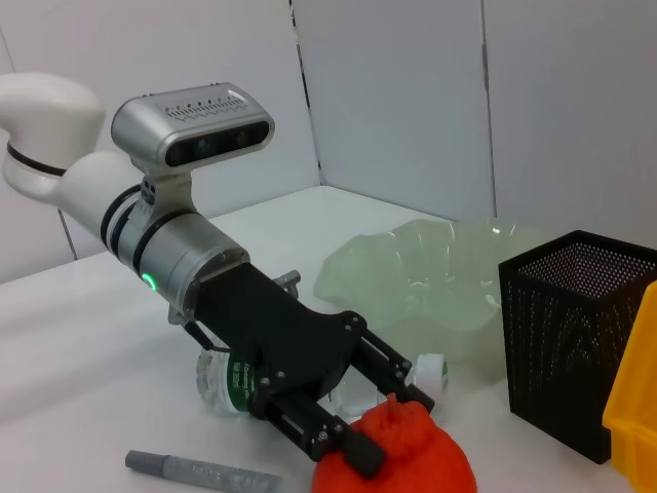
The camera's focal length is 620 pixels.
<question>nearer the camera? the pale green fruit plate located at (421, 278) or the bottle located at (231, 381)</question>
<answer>bottle</answer>
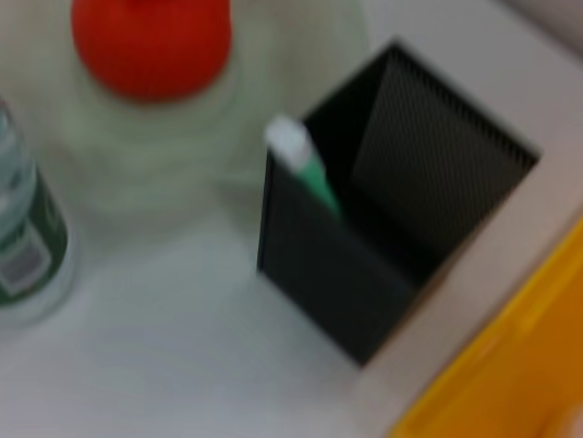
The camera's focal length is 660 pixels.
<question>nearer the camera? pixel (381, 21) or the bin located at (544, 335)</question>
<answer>bin located at (544, 335)</answer>
